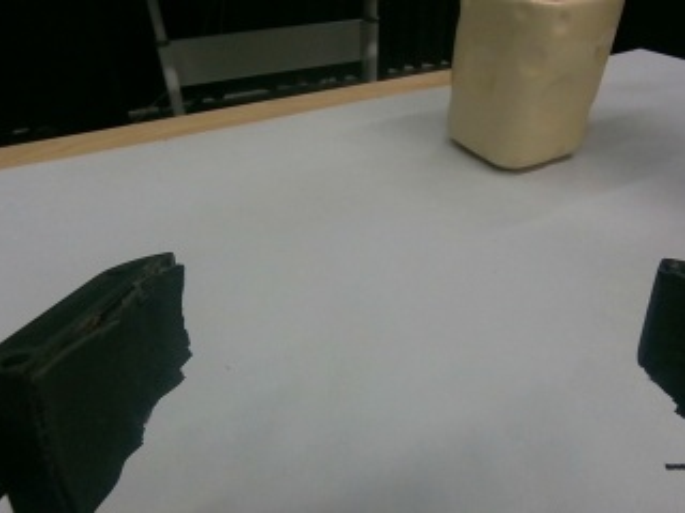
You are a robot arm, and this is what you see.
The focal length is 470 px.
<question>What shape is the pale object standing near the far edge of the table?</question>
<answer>Boxy with rounded corners</answer>
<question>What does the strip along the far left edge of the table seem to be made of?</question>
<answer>Light-colored wood</answer>
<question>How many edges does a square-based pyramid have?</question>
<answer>A square-based pyramid has eight edges.</answer>
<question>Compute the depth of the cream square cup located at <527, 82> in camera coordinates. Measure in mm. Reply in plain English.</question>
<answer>About 285 mm from the camera.</answer>
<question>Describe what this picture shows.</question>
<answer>Two dark, worn gripper fingers reach over a white tabletop with a cream-colored boxy object near its far edge and a dark background behind it.</answer>
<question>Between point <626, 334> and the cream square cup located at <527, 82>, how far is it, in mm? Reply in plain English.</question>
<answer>Roughly 166 mm.</answer>
